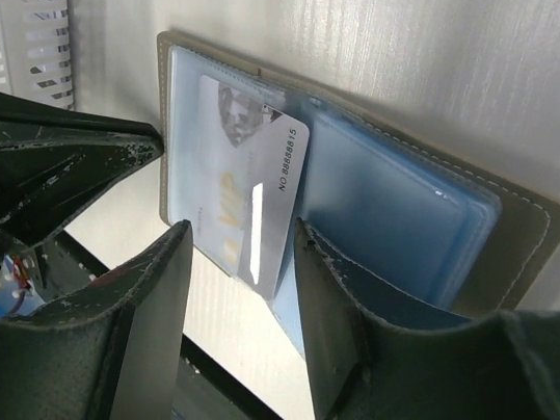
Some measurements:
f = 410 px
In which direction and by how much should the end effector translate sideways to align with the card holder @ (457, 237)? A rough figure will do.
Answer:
Right: 2 in.
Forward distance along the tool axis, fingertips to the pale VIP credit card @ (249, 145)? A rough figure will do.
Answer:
About 1 in.
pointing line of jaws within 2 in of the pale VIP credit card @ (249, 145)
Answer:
Yes.
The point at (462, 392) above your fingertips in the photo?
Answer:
No.
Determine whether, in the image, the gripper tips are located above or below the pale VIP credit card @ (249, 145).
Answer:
Below.
